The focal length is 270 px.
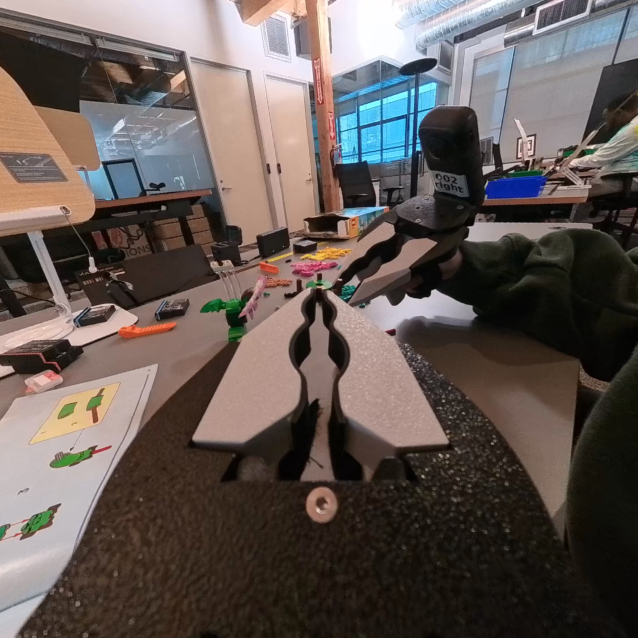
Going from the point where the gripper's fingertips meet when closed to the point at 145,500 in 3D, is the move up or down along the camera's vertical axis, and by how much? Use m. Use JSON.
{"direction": "down", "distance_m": 0.051}

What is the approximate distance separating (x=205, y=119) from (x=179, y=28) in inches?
34.47

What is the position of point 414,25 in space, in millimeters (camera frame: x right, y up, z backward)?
(1512, 4645, -4235)

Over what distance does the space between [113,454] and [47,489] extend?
36 mm

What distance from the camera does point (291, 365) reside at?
0.282 ft

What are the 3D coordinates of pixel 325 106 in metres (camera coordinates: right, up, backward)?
(0.078, 2.704, -3.406)

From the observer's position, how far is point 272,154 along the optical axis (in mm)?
4486

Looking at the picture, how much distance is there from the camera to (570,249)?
10.50 inches

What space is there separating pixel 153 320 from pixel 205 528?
1.460 ft

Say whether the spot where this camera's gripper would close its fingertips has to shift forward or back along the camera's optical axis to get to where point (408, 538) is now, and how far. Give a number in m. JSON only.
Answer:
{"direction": "back", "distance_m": 0.107}

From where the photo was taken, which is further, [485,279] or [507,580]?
[485,279]

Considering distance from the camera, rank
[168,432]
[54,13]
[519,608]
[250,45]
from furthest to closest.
[250,45], [54,13], [168,432], [519,608]

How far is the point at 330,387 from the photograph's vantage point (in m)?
0.242

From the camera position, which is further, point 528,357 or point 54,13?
point 54,13

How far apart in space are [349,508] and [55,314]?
2.132 feet

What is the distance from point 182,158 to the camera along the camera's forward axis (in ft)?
11.878

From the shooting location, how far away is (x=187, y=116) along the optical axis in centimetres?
353.6

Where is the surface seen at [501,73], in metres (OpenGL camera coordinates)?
(3.266, 4.390, -4.788)

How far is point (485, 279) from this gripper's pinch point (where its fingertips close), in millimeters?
238

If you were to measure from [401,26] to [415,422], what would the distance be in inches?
238.57

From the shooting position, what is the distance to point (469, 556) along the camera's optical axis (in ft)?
0.143

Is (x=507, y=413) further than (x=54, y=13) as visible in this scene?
No

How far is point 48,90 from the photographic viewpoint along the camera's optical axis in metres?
1.107

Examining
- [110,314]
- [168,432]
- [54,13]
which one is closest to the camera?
[168,432]

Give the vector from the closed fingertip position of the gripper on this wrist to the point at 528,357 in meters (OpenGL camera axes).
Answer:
(0.197, -0.051, -0.100)

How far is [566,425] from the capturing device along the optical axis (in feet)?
0.605

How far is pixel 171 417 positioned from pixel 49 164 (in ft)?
1.839
